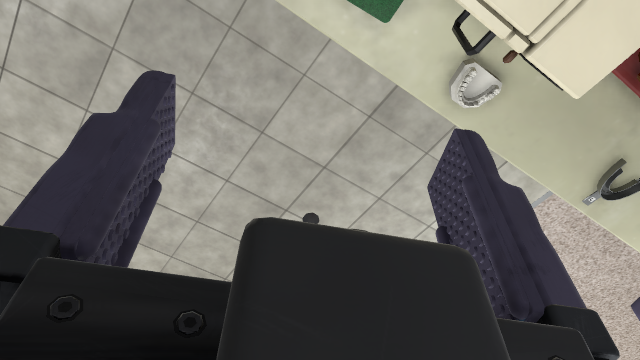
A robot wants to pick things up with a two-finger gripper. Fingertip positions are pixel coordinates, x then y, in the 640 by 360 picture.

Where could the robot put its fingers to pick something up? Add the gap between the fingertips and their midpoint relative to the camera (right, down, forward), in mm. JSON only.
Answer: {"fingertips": [[445, 99], [499, 69]], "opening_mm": 90, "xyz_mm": [239, -150, 699]}

